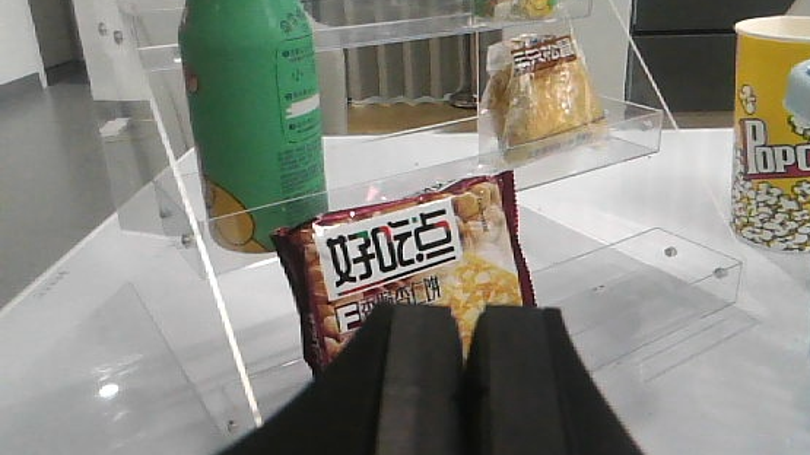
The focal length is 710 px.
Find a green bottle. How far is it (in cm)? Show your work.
Position in the image: (256, 79)
Opposite edges: (184, 74), (315, 55)
Span in pixels = √((315 − 184)² + (74 − 55)²) = 132 px
Physical span ≈ 6.4 cm
Distance from the camera = focal length × physical span / span in pixels = 710 × 6.4 / 132 = 34.4 cm
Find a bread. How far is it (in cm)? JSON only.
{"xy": [539, 91], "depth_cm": 47.7}
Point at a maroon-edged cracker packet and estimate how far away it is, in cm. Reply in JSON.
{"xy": [415, 263], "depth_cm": 37.3}
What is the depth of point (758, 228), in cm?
59.9
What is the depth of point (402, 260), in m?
0.368
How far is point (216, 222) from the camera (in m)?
0.374
